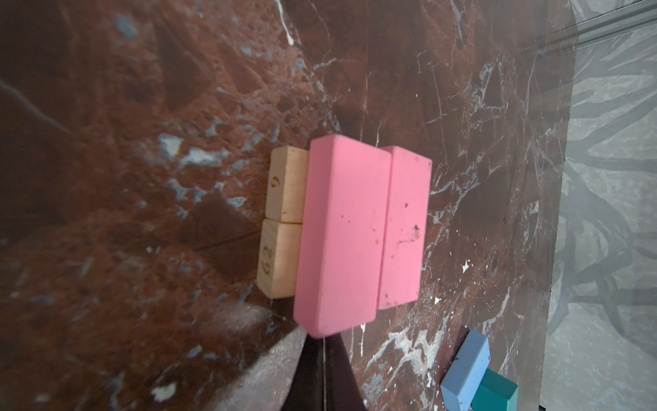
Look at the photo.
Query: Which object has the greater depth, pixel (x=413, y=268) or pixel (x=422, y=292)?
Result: Probably pixel (x=422, y=292).
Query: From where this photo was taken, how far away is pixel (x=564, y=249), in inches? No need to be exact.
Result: 19 in, roughly.
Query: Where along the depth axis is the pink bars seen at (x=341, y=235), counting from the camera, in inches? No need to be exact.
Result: About 3 in.
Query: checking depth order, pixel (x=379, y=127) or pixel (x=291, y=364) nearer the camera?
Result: It's pixel (x=291, y=364).
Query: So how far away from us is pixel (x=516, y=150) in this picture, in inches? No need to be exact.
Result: It's roughly 11 in from the lens.
